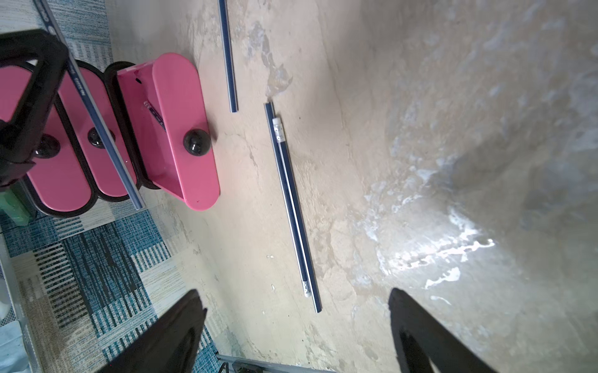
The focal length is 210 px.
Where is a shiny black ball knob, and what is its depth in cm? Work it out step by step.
Position in the image: (196, 140)
Edges: (196, 129), (196, 155)
Apparent span = 155 - 129 = 26 px
Real span ≈ 2.9 cm
Distance = focal length × real span / apparent span = 210 × 2.9 / 26 = 23.4 cm
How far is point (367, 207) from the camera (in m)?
0.152
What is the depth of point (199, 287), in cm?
60.4
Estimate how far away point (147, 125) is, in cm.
37.9
